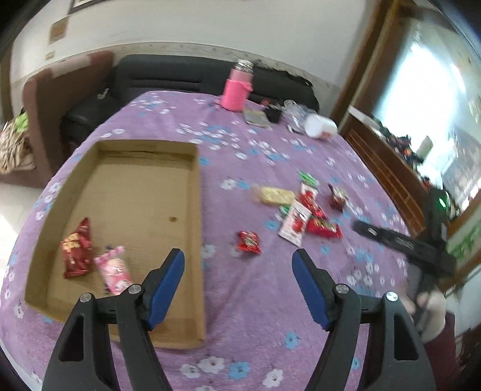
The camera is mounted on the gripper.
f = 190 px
Input: In a nearest-first ordering of the pink packet seen at (114,271) and the small red packet seen at (249,241) by distance from the camera, would placing the small red packet seen at (249,241) first be correct or wrong?
Output: wrong
Input: Tap the pink packet seen at (114,271) on its left side, camera view. Does the pink packet seen at (114,271) end up farther or closer, relative to the small red packet seen at (249,241)?
Output: closer
Input: If the image's left-right axis were reversed, which side of the small red packet seen at (249,241) would the pink packet seen at (114,271) be on: left or right?
Output: right
